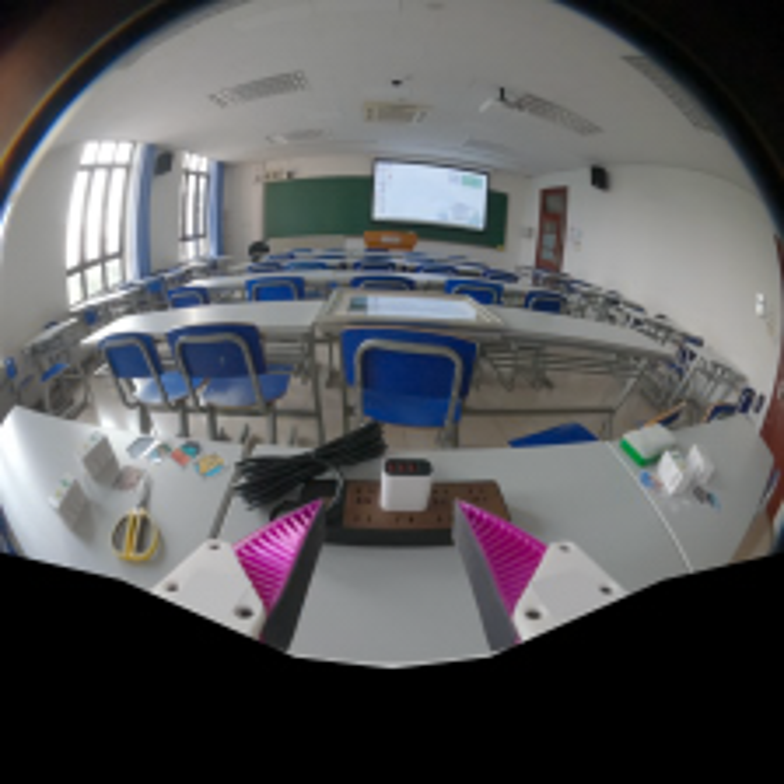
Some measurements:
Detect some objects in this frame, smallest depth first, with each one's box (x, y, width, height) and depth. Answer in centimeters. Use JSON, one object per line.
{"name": "white power adapter", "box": [382, 458, 52, 53], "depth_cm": 28.0}
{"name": "brown power strip", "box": [343, 480, 168, 52], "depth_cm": 29.8}
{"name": "black cable bundle", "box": [234, 424, 154, 84], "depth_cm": 29.8}
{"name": "blue chair", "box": [340, 329, 136, 119], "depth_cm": 88.5}
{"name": "blue chair", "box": [508, 424, 90, 24], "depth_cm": 107.0}
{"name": "blue chair", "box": [168, 326, 122, 118], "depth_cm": 111.0}
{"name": "blue chair", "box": [168, 287, 42, 21], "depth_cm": 154.8}
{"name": "blue chair", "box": [245, 276, 59, 25], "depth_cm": 171.2}
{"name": "blue chair", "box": [444, 280, 60, 24], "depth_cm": 179.0}
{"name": "blue chair", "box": [522, 290, 45, 25], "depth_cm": 182.1}
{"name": "black wall speaker", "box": [592, 168, 17, 21], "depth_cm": 309.7}
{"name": "wooden podium", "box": [364, 231, 52, 21], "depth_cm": 492.3}
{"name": "green chalkboard", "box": [262, 175, 246, 73], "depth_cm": 547.2}
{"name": "projector screen", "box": [371, 161, 115, 70], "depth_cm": 557.6}

